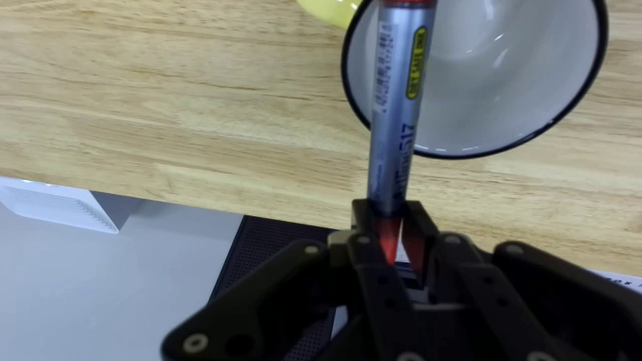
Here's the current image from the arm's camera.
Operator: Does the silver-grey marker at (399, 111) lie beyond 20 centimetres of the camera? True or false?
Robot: false
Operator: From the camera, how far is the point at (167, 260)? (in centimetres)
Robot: ~103.2 centimetres
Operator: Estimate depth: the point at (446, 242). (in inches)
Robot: ~4.9 inches
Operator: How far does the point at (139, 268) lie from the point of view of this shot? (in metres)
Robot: ~1.017 metres
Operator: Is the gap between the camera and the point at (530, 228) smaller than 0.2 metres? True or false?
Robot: false
